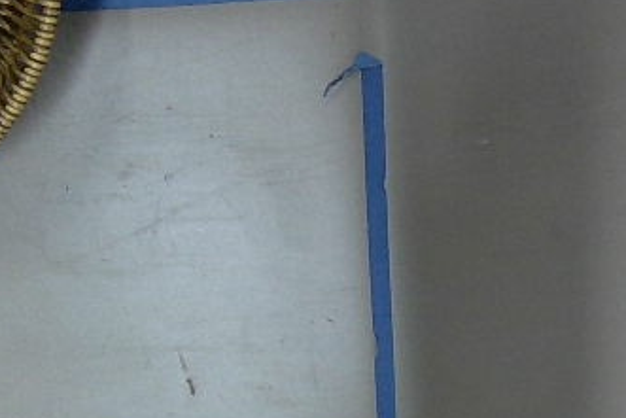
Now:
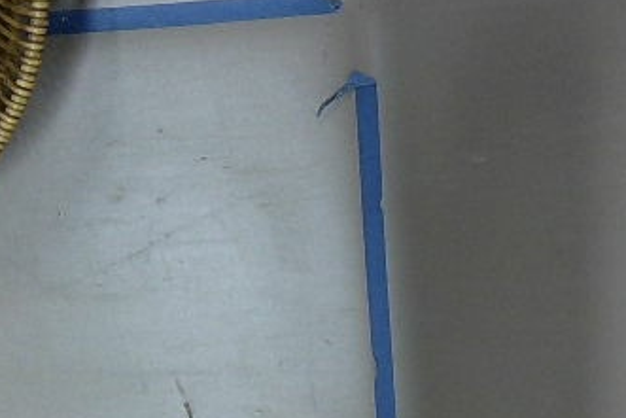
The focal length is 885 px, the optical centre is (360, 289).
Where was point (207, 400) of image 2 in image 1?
[209, 376]
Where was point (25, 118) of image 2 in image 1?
[37, 92]
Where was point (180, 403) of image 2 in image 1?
[183, 379]
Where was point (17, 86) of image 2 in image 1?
[32, 59]
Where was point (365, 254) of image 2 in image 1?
[368, 233]
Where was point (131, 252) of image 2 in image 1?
[138, 228]
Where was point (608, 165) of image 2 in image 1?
[607, 149]
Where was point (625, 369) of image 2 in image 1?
[621, 352]
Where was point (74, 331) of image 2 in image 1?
[80, 306]
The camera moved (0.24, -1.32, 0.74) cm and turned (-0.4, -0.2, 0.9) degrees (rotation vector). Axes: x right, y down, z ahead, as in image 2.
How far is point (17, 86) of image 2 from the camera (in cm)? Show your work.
In image 1: (32, 59)
Lens distortion: small
Without the rotation = (32, 59) rotated by (0.4, 0.2, -0.9) degrees = (31, 58)
Disparity in y = 58 - 86 = -28 px
Pixels from centre = 58 - 289 = -231 px
Depth = (focal length · move down - pixels from centre · move ahead) / disparity = (885 · (-1.32) - (-231) · 0.74) / (-28) = (-1168.2 - (-170.94)) / (-28) = -997.26 / (-28) = 35.6 cm
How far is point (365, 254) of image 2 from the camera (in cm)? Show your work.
In image 1: (368, 233)
Lens distortion: small
Without the rotation = (368, 233) rotated by (0.4, 0.2, -0.9) degrees = (370, 227)
Disparity in y = 227 - 254 = -27 px
Pixels from centre = 227 - 289 = -62 px
Depth = (focal length · move down - pixels from centre · move ahead) / disparity = (885 · (-1.32) - (-62) · 0.74) / (-27) = (-1168.2 - (-45.88)) / (-27) = -1122.32 / (-27) = 41.6 cm
